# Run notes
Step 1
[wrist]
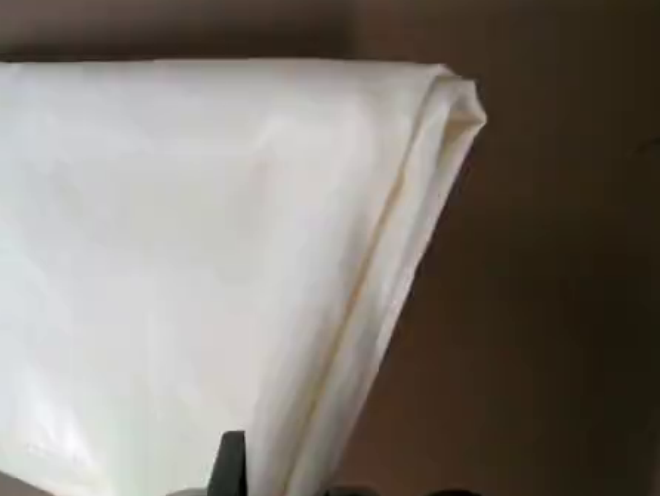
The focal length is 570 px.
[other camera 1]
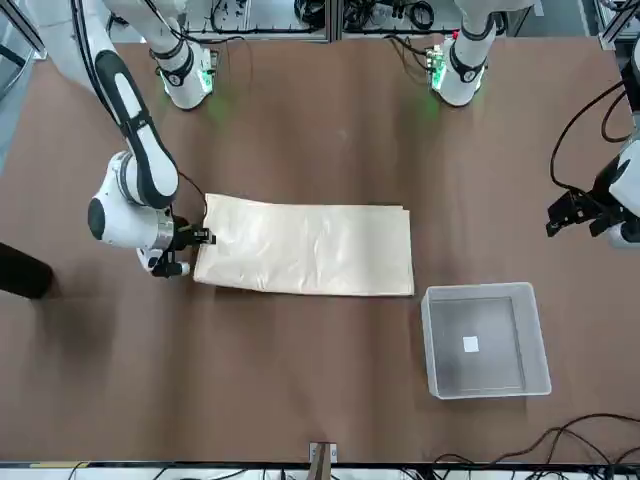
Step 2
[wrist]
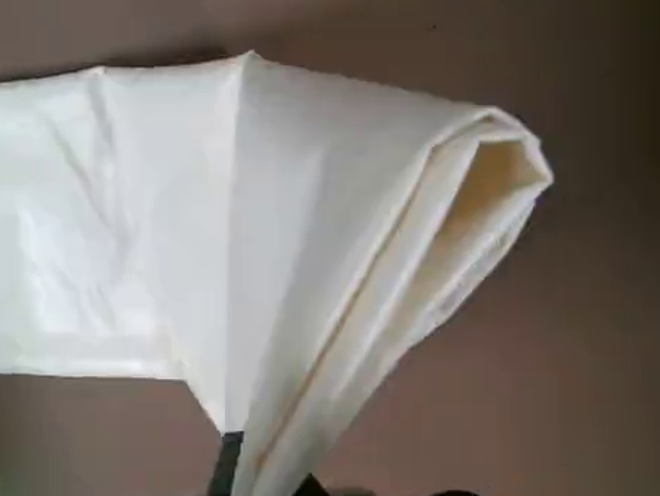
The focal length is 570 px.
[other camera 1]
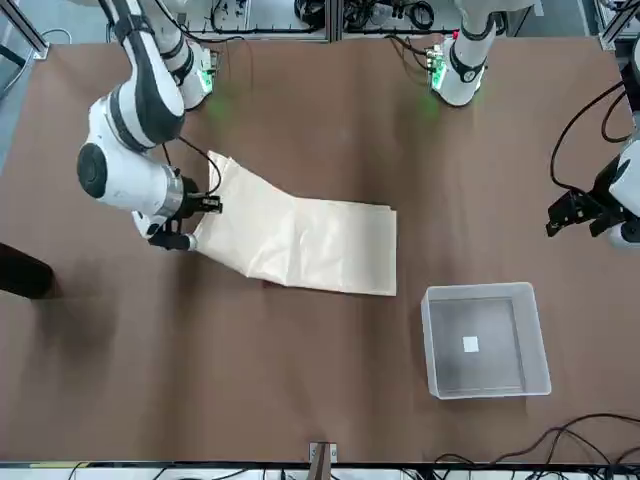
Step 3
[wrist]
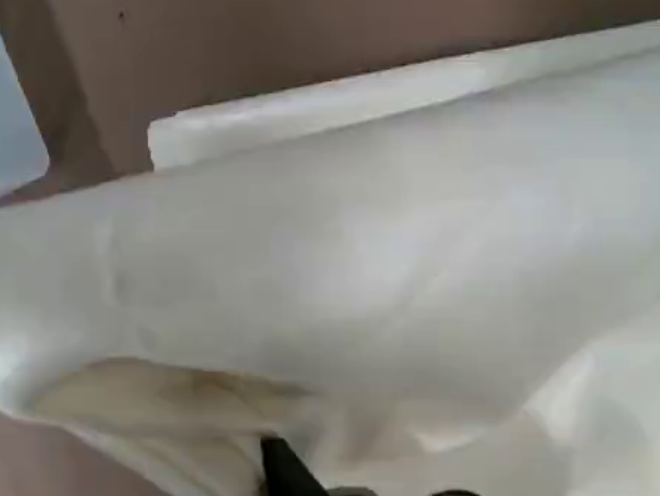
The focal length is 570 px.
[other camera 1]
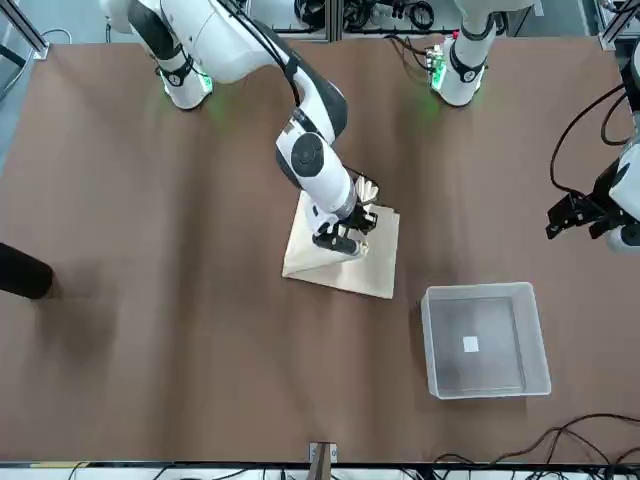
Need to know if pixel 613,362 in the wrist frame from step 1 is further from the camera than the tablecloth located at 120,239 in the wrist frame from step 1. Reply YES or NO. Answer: NO
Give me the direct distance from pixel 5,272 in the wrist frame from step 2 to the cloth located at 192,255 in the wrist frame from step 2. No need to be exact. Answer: 17cm
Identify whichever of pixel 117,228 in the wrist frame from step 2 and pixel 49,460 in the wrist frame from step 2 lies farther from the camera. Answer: pixel 49,460 in the wrist frame from step 2
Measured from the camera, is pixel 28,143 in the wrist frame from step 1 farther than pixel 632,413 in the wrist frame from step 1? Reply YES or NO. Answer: YES
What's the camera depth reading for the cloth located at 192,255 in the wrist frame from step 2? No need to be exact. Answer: 39cm
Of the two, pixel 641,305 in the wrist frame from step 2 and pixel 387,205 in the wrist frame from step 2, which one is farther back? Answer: pixel 641,305 in the wrist frame from step 2
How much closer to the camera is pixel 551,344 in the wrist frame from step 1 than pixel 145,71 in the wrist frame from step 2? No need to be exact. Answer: 16cm
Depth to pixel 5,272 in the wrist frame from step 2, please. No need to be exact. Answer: 44cm
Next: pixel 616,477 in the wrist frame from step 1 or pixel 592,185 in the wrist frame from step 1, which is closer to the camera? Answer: pixel 592,185 in the wrist frame from step 1
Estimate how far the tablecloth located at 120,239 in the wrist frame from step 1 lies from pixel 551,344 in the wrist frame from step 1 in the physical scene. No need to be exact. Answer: 16cm
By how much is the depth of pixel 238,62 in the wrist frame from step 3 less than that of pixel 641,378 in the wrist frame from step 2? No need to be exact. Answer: 9cm
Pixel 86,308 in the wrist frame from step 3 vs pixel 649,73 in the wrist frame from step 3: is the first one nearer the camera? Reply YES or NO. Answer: YES
